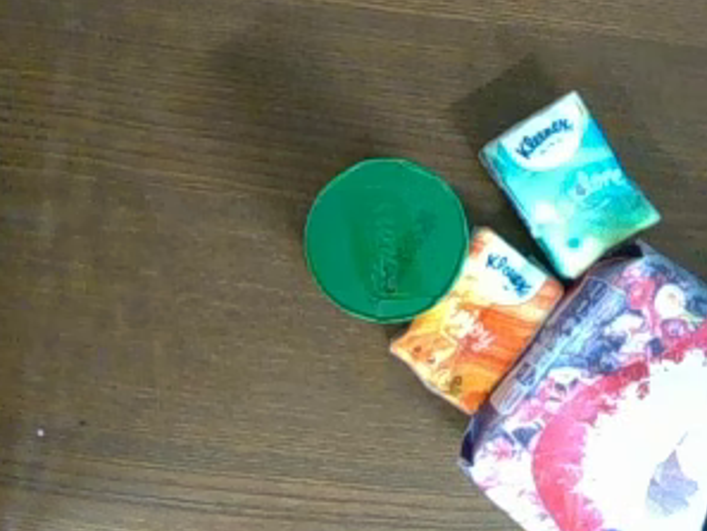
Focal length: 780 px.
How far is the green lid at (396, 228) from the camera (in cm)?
31.1
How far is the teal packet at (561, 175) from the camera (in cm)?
36.0
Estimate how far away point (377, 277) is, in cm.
31.0
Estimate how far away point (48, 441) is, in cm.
39.6
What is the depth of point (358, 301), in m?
0.310
